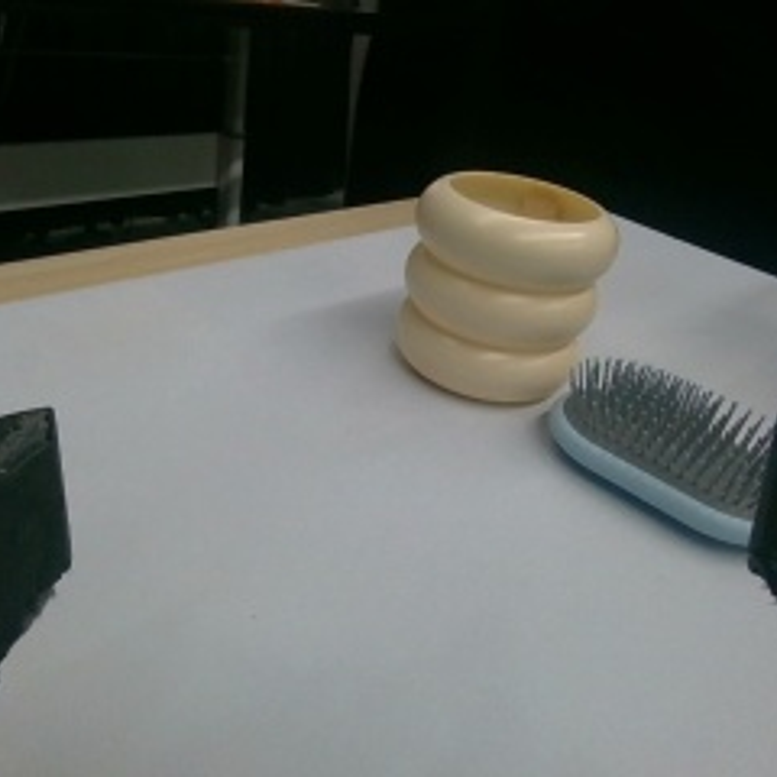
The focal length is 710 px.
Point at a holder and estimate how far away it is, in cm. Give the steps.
Location: (503, 283)
Edges: (409, 258), (591, 318)
Apparent size = sqrt((591 - 409)**2 + (318 - 258)**2) = 192 px
Real size ~ 9.6 cm
Depth = focal length * real size / apparent size = 710 * 9.6 / 192 = 35.5 cm
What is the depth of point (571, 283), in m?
0.334
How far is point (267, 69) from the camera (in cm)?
221.3
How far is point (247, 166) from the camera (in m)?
2.360
